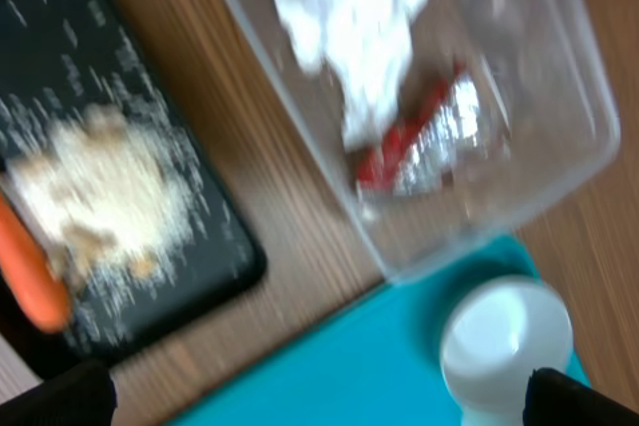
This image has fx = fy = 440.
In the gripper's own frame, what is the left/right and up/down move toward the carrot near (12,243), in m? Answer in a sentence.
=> To center the carrot near (12,243) on the tool axis, the gripper moves 0.213 meters to the left and 0.067 meters down.
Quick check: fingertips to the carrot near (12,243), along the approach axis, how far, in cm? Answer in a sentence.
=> The fingertips would draw even with the carrot near (12,243) after a forward move of 19.2 centimeters.
